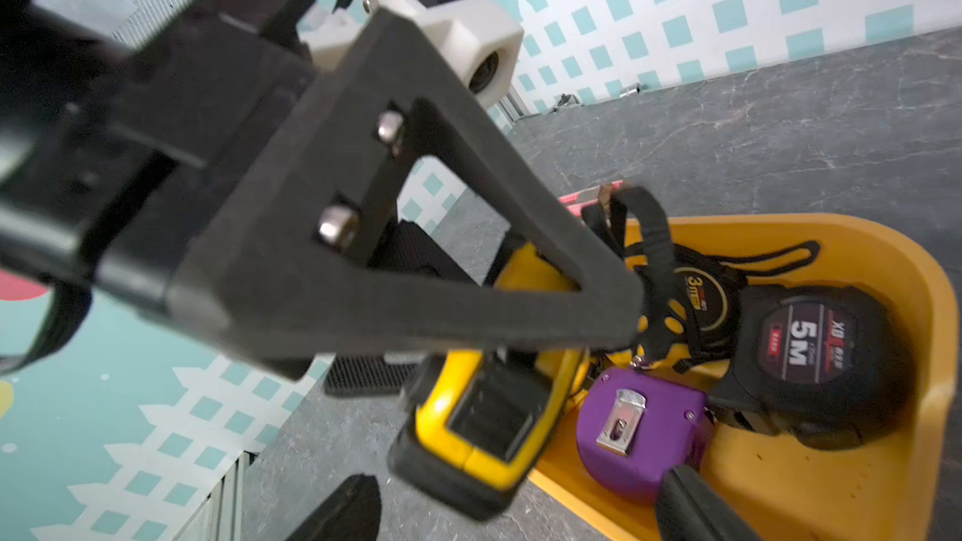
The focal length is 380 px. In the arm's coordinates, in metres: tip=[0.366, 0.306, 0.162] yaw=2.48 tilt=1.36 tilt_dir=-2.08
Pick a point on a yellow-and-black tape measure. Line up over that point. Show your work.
Yellow-and-black tape measure: at (482, 427)
Where the gripper would land: (519, 502)
Error right in the image ~ 0.008 m (measured parallel to the ground, though from here the point appears left of the landing spot)
Error up in the image ~ 0.005 m
Image right, in the arm's axes = (cos(yaw), sin(yaw)) = (cos(2.48), sin(2.48)) = (-0.789, 0.614)
Image up, in the arm's axes = (-sin(yaw), cos(yaw)) = (-0.614, -0.789)
Move = error right * image right + error up * image up = 0.008 * (-0.789, 0.614) + 0.005 * (-0.614, -0.789) = (-0.009, 0.001) m
Goal = tip + move = (0.366, 0.306) + (-0.009, 0.001) = (0.357, 0.307) m
Length of the move = sqrt((-0.009)**2 + 0.001**2) = 0.009 m
Lined up before moving (within 0.02 m)? 0.009 < 0.02, so yes
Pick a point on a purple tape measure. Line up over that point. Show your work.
Purple tape measure: at (633, 433)
Where the gripper would land: (519, 502)
Error right in the image ~ -0.003 m
Error up in the image ~ 0.070 m
Image right, in the arm's axes = (cos(yaw), sin(yaw)) = (cos(2.48), sin(2.48)) = (-0.789, 0.614)
Image up, in the arm's axes = (-sin(yaw), cos(yaw)) = (-0.614, -0.789)
Move = error right * image right + error up * image up = -0.003 * (-0.789, 0.614) + 0.070 * (-0.614, -0.789) = (-0.041, -0.057) m
Goal = tip + move = (0.366, 0.306) + (-0.041, -0.057) = (0.325, 0.249) m
Length of the move = sqrt((-0.041)**2 + (-0.057)**2) = 0.070 m
Lined up before moving (within 0.02 m)? 0.070 >= 0.02, so no
